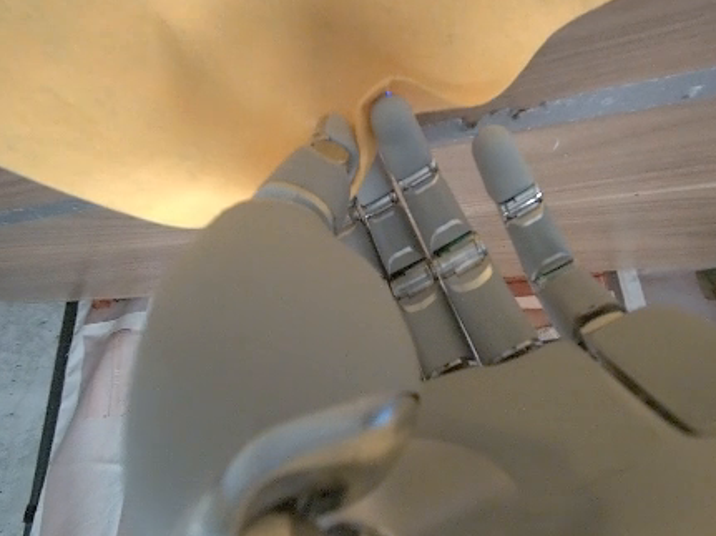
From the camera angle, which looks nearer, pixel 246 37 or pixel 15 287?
pixel 246 37

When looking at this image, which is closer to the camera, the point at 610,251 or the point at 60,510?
the point at 610,251

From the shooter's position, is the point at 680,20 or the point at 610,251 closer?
the point at 680,20

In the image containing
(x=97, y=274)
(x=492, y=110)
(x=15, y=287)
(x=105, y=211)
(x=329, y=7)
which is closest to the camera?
(x=329, y=7)

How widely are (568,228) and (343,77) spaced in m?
0.240

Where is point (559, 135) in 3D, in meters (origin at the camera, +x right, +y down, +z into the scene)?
(0.112, -0.067, 0.199)

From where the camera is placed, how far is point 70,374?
68.5 centimetres

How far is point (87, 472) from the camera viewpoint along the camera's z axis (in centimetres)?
60.5

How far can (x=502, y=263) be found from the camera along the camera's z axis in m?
0.371

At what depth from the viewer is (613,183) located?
23.6cm

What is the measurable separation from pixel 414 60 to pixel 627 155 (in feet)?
0.502

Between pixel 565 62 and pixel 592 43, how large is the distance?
0.44 inches

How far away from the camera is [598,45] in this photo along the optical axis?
0.487 feet

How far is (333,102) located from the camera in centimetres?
14.9

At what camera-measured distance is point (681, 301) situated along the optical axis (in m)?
0.351

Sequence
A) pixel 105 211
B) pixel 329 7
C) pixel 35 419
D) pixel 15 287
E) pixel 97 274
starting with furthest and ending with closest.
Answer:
pixel 35 419 > pixel 15 287 > pixel 97 274 > pixel 105 211 > pixel 329 7

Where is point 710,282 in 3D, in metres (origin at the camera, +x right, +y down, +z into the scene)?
(0.351, 0.014, 0.348)

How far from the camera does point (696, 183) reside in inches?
9.05

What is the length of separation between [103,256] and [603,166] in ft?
1.608

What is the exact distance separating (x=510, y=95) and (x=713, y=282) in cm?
33.9

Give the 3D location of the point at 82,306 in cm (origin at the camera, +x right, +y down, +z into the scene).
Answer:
(-50.6, 6.6, 71.2)

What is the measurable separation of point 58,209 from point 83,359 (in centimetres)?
45.8

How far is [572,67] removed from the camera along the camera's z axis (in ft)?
0.522
